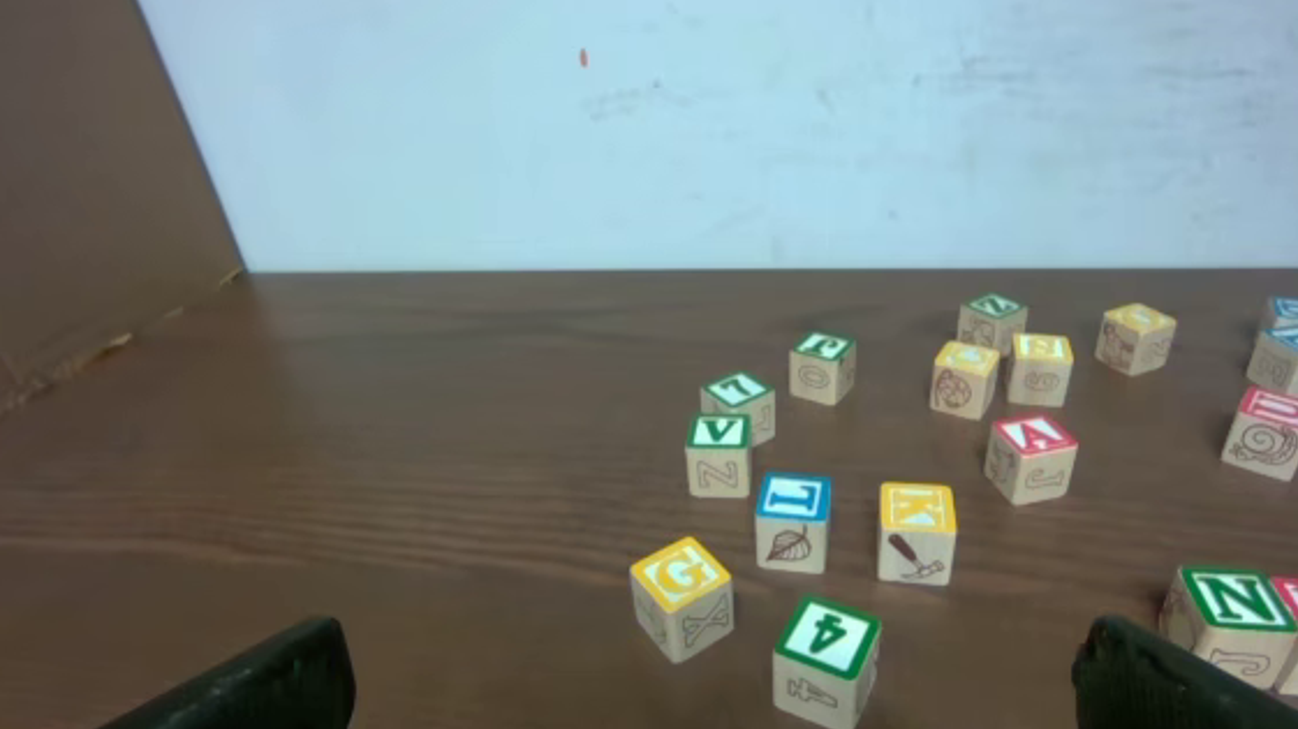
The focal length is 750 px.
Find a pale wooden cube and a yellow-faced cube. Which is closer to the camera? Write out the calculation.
Pale wooden cube: pixel (1273, 424), depth ≈ 35.2 cm
Yellow-faced cube: pixel (1134, 339), depth ≈ 43.6 cm
Depths: 35.2 < 43.6
Closer: pale wooden cube
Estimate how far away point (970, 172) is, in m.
0.562
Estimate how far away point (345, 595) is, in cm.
33.5
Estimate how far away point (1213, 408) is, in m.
0.413
